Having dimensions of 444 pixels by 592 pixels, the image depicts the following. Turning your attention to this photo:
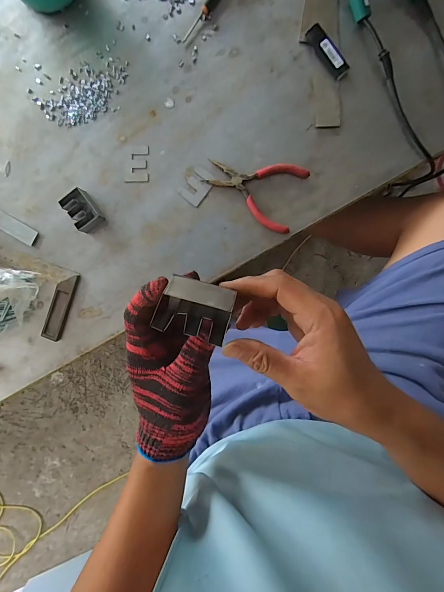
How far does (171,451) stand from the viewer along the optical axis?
29.1 centimetres

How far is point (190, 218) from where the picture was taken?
50.0 centimetres

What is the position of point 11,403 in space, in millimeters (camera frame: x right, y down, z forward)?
(-862, 439, 1331)

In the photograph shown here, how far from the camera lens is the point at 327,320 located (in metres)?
0.227

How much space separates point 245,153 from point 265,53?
146 millimetres

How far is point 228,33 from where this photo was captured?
18.89 inches

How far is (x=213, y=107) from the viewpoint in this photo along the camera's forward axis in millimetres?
486

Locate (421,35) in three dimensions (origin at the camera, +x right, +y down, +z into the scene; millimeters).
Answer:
(286, -375, 466)

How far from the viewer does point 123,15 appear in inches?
19.15

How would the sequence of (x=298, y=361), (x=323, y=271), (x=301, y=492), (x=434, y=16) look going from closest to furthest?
(x=298, y=361) < (x=301, y=492) < (x=434, y=16) < (x=323, y=271)

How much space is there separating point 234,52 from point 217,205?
224mm

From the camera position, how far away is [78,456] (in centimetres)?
132.2

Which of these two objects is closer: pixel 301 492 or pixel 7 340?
pixel 301 492

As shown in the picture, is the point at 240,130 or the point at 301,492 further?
the point at 240,130

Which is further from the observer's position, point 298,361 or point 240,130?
point 240,130

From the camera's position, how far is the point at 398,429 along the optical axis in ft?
0.784

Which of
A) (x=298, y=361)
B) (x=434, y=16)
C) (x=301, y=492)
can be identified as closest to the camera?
(x=298, y=361)

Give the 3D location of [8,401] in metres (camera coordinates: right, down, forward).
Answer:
(-0.871, 0.431, 1.326)

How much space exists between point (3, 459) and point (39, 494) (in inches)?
8.14

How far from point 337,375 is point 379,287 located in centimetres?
33.1

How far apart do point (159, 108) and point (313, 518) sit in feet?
1.786

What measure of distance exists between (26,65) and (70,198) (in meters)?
0.221

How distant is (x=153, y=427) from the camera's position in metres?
0.283
